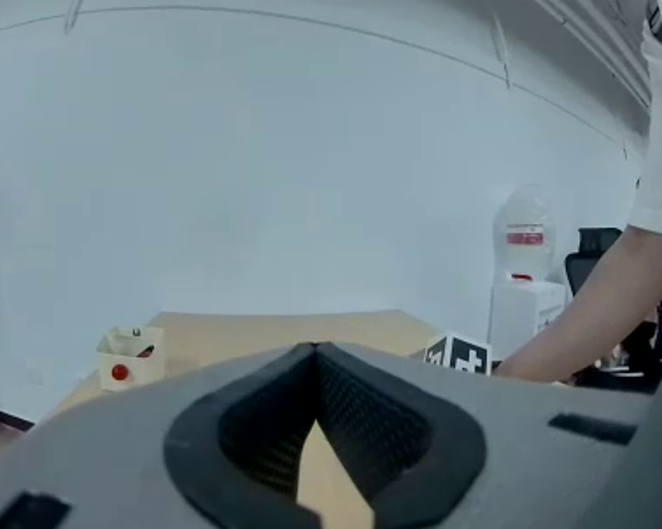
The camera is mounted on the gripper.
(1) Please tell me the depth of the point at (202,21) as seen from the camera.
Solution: About 82.6 centimetres.
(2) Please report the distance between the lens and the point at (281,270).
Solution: About 106.6 centimetres.
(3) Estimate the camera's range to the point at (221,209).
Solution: About 97.1 centimetres.
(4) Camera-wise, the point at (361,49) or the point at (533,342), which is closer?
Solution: The point at (533,342).
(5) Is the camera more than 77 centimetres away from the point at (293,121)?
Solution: Yes.
